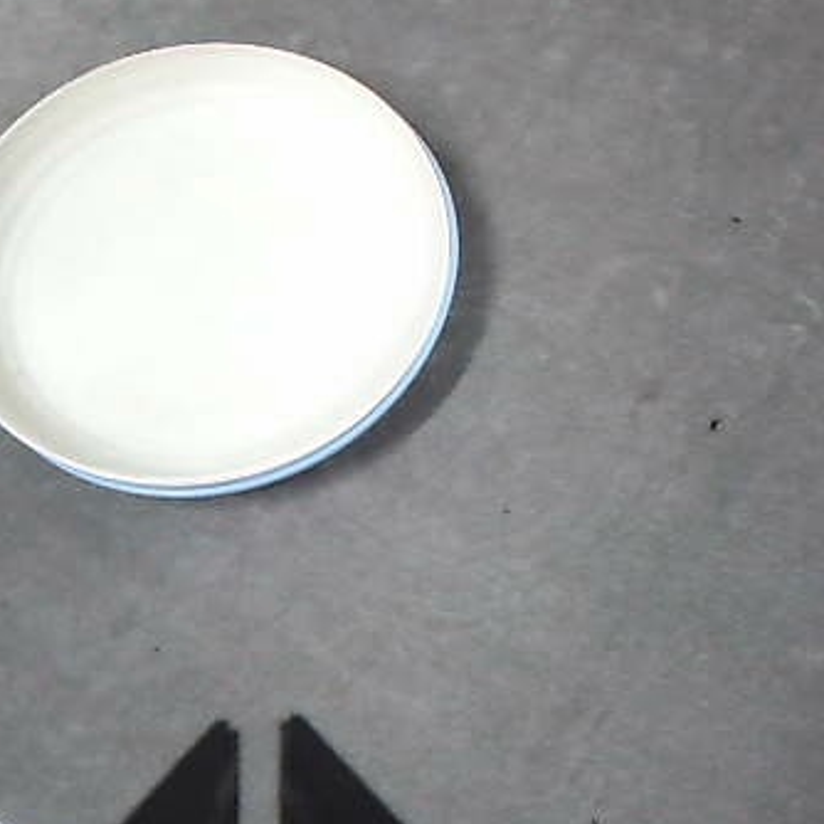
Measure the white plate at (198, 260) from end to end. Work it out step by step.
Physical size ≈ 19.7 cm
Edge pixels: (25, 440), (371, 95)
Size in pixels = sqrt((371 - 25)^2 + (440 - 95)^2) = 489 px
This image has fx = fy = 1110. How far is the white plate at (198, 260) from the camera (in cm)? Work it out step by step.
Depth = focal length * physical size / size in pixels = 1110 * 19.7 / 489 = 44.7 cm
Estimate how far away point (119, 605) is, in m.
0.418
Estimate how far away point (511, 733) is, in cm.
37.2
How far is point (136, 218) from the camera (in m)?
0.475
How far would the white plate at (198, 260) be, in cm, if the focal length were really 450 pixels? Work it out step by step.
Depth = focal length * physical size / size in pixels = 450 * 19.7 / 489 = 18.1 cm
